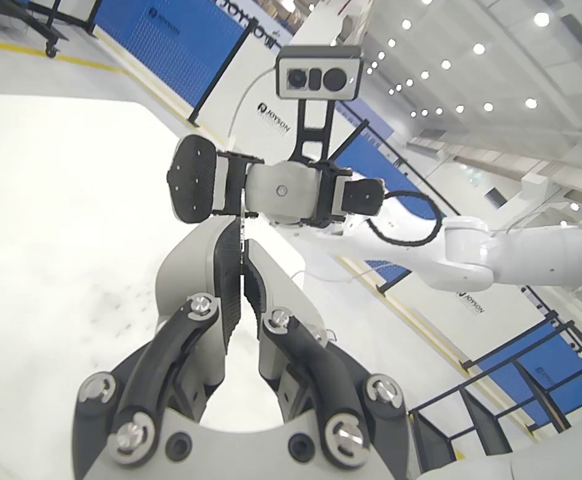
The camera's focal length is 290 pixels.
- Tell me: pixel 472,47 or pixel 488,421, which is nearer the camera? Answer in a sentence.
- Between pixel 472,47 and pixel 488,421, the one more in the foreground is pixel 488,421.
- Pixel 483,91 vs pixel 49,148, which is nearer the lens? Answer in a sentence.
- Of pixel 483,91 and pixel 49,148, the shallower in depth is pixel 49,148.
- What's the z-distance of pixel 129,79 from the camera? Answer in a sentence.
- From the lens, pixel 129,79 is about 9.0 ft away.
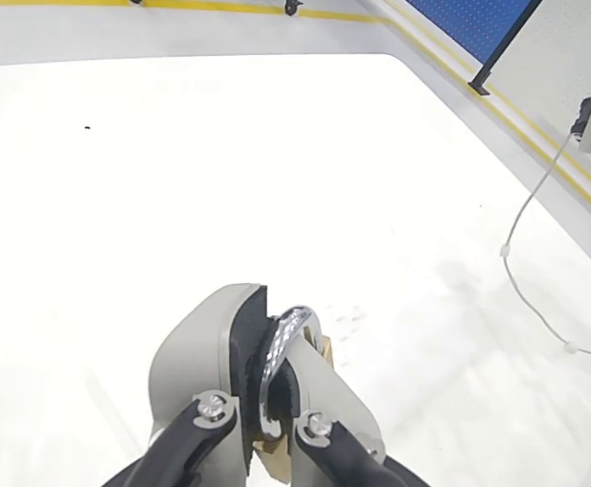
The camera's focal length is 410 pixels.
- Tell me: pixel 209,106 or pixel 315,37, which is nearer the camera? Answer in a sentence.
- Between pixel 209,106 and pixel 315,37, the one more in the foreground is pixel 209,106.
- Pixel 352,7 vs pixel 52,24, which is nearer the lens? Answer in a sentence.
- Of pixel 352,7 and pixel 52,24, the shallower in depth is pixel 52,24.
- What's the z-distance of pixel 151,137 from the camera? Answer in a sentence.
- From the lens, pixel 151,137 is about 1.2 ft away.
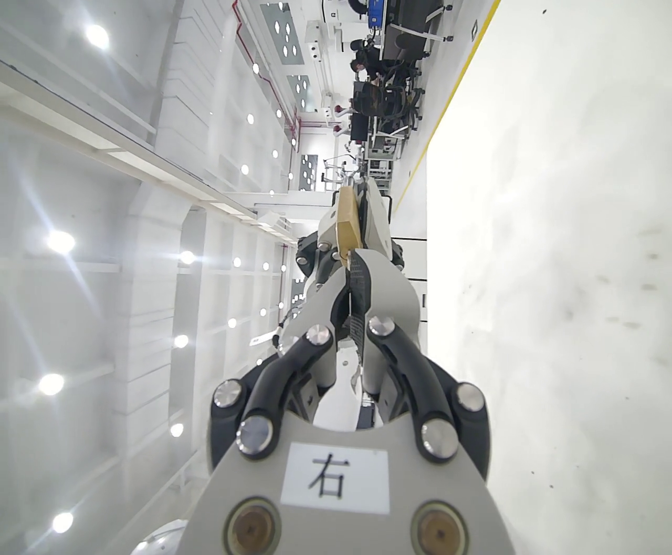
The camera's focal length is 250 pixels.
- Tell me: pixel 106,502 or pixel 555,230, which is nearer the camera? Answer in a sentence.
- Between pixel 106,502 and pixel 555,230, the one more in the foreground is pixel 555,230.
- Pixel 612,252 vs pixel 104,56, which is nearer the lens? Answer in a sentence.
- Of pixel 612,252 and pixel 104,56, the shallower in depth is pixel 612,252.
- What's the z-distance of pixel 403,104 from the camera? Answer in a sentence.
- From the lens, pixel 403,104 is about 13.8 ft away.
